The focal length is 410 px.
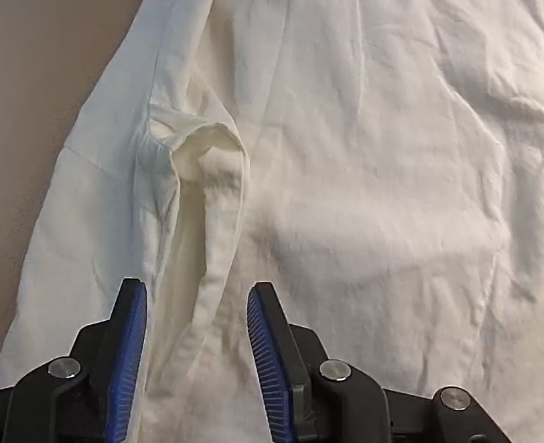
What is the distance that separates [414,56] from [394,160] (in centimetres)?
6.3

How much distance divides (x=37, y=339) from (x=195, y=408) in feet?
0.340

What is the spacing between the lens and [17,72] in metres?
0.297

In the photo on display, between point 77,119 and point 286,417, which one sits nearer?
point 286,417

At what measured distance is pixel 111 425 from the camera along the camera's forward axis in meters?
0.068

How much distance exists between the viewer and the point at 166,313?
0.194m

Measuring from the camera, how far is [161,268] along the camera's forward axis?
0.197 m

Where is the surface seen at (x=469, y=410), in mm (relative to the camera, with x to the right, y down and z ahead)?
(47, 44, 81)

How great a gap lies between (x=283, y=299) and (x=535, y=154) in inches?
5.68

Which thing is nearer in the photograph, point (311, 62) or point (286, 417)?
point (286, 417)

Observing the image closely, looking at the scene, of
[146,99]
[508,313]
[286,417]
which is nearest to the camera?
[286,417]

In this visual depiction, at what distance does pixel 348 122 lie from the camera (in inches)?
8.11

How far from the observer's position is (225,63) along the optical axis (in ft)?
0.756

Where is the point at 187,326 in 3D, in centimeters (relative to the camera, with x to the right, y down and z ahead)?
(-3.8, 5.0, 19.0)

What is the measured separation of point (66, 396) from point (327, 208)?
0.147 m

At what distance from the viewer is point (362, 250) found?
0.606ft

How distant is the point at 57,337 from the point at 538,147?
0.275 metres

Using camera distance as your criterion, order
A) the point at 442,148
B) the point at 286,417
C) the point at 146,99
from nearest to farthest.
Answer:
the point at 286,417, the point at 442,148, the point at 146,99

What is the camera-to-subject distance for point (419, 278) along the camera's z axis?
6.93 inches

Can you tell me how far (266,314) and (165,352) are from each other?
0.098 meters

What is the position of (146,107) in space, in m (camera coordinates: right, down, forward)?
(-0.075, -0.069, 0.236)

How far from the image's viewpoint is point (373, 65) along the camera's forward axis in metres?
0.210
